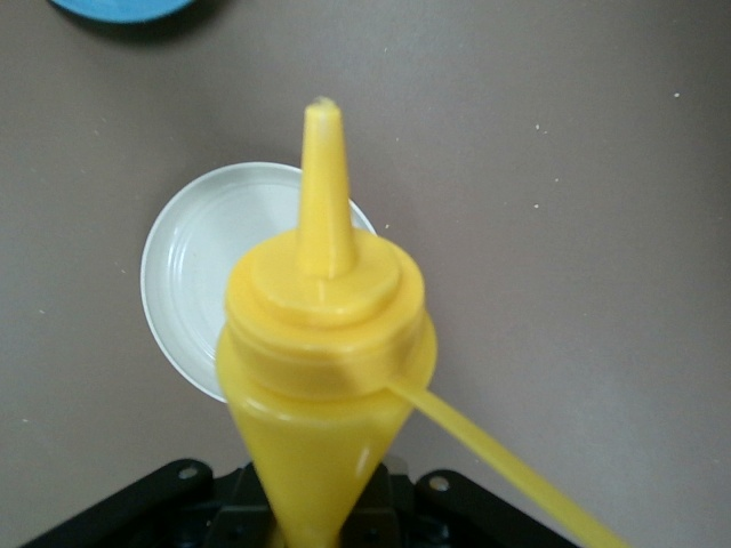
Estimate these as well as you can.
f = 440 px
Q: What distance is the yellow squeeze bottle at (326, 344) from the camera at? A rough figure will do.
A: Roughly 98 mm
Q: Say which is nearer to the lens: the point at (430, 505) or the point at (49, 131).
A: The point at (430, 505)
Q: Need depth of the point at (306, 117) from the camera. A rough figure will do.
A: Roughly 334 mm
Q: Give the depth of the point at (170, 33) relative to the camera. A rough figure will do.
A: Roughly 341 mm
